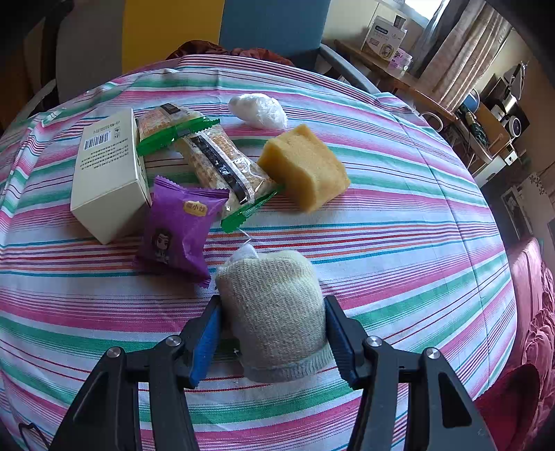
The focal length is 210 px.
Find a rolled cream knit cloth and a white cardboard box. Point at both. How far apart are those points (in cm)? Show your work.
Rolled cream knit cloth: at (274, 312), depth ≈ 9.9 cm
White cardboard box: at (108, 173), depth ≈ 9.8 cm
Gap across the image ≈ 12.8 cm
Depth gap = 9.9 - 9.8 = 0.1 cm
Distance = √(gap across the image² + depth gap²) = √(12.8² + 0.1²) = 12.8 cm
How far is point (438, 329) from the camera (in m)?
0.15
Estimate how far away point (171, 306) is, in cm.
12.3
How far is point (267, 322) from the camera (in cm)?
9.8
